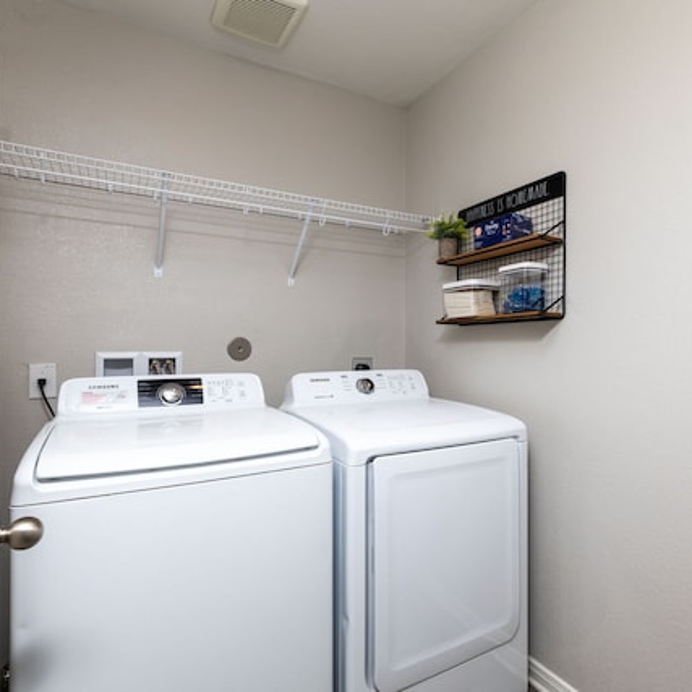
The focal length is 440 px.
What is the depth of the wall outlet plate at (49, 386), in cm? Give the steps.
Opposite edges: (40, 363), (40, 398)
True size ≈ 13.2 cm
Size in the image = 398 - 363 = 35 px
Depth = focal length × true size / size in the image = 440 × 13.2 / 35 = 165.9 cm
